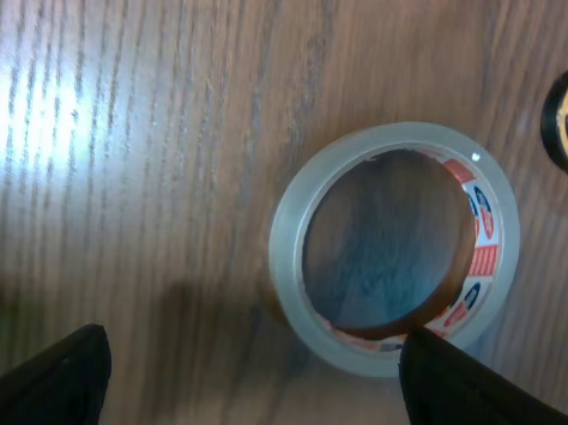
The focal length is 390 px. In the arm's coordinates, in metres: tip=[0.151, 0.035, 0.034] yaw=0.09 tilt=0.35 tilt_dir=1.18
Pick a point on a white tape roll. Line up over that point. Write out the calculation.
White tape roll: at (367, 358)
Where the gripper would land: (227, 281)
Gap right in the image ≈ 0.053 m
Gap up in the image ≈ -0.029 m
Image right, in the arm's axes = (cos(yaw), sin(yaw)) = (cos(0.09), sin(0.09)) = (0.996, 0.090)
Image up, in the arm's axes = (-sin(yaw), cos(yaw)) = (-0.090, 0.996)
Move = gap right · image right + gap up · image up = 0.053 · (0.996, 0.090) + (-0.029) · (-0.090, 0.996) = (0.055, -0.024) m
Target = tip + move = (0.151, 0.035) + (0.055, -0.024) = (0.206, 0.011) m
Length of the move = √(0.055² + (-0.024)²) = 0.060 m
Already lined up (within 0.02 m)? 0.060 ≥ 0.02, so no
